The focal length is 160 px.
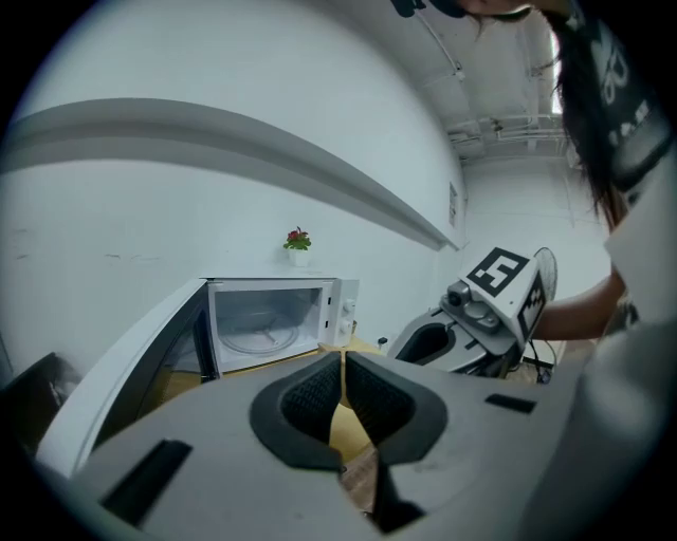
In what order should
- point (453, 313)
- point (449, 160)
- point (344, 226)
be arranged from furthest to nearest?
point (449, 160), point (344, 226), point (453, 313)

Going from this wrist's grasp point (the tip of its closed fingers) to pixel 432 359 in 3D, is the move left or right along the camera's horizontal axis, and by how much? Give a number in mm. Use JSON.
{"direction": "right", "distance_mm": 80}

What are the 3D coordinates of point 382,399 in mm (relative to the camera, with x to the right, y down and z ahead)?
(21, 64, 64)

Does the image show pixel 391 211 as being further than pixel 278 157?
Yes

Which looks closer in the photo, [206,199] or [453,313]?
[453,313]

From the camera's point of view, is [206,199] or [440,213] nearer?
[206,199]

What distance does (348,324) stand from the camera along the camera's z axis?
0.510m

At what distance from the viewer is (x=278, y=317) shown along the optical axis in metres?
0.599

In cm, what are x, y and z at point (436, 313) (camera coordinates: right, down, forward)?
(12.0, 5.4, 17.8)

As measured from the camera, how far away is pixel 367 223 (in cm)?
100.8

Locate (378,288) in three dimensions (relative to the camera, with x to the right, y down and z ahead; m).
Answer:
(0.283, 0.140, 1.168)

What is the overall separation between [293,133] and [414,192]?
36.93 inches

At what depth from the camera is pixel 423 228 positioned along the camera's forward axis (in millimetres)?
1512

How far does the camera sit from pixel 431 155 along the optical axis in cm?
125.2

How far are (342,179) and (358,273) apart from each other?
57.1 centimetres

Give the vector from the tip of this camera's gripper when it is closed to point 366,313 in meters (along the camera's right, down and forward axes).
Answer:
(0.181, 0.259, 1.011)

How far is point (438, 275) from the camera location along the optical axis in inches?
78.85

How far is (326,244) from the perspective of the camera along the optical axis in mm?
834

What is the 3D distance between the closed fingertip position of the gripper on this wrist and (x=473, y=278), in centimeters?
14.5

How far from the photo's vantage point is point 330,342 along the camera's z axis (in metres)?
0.504

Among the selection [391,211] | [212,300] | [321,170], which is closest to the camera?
[212,300]

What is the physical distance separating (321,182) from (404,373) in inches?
33.98

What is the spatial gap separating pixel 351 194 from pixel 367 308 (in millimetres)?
769

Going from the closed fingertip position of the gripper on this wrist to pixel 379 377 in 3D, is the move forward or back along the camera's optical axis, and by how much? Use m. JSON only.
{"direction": "back", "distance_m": 0.040}

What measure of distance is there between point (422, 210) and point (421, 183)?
23.4cm

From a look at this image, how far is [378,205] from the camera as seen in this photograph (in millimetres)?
1049

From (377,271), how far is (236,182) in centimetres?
98.4
